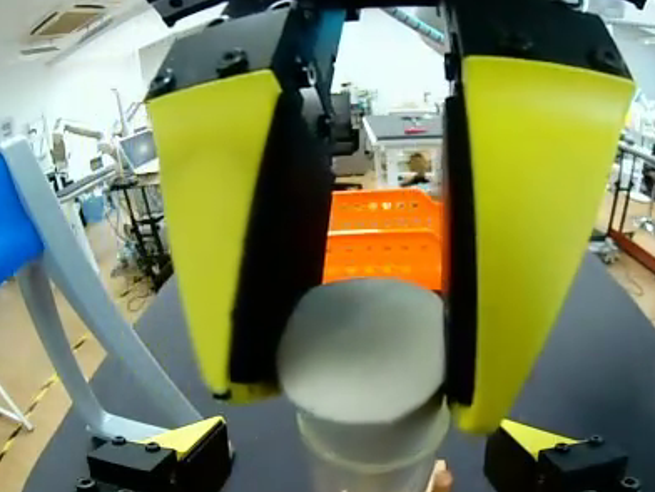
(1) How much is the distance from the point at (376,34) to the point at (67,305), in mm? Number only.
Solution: 4793
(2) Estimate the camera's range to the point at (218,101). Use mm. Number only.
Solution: 73
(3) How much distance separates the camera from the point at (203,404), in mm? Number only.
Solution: 300
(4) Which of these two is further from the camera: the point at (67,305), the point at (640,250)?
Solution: point at (67,305)
